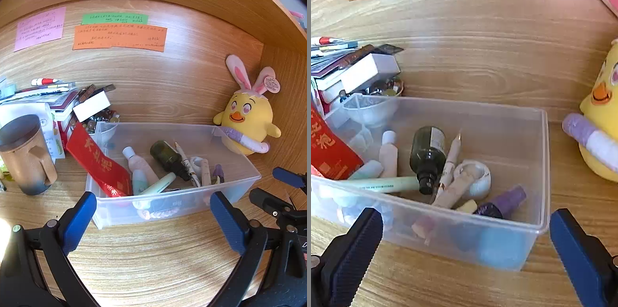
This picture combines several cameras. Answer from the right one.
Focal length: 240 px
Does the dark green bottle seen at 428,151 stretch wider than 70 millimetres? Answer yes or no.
No
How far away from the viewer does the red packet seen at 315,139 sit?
Around 238 millimetres
